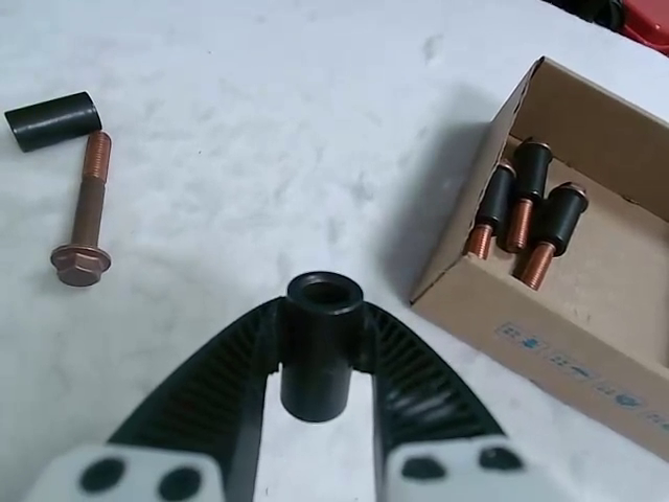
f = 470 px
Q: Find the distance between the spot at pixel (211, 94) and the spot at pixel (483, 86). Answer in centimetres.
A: Estimated: 17.6 centimetres.
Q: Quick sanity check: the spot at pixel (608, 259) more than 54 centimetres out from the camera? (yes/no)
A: no
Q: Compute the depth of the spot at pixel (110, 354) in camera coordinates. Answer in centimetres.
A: Around 18.7 centimetres.
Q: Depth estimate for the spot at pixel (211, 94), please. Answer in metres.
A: That's 0.264 metres.
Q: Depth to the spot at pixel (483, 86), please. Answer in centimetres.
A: 31.4 centimetres.
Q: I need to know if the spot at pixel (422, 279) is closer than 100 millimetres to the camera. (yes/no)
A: no
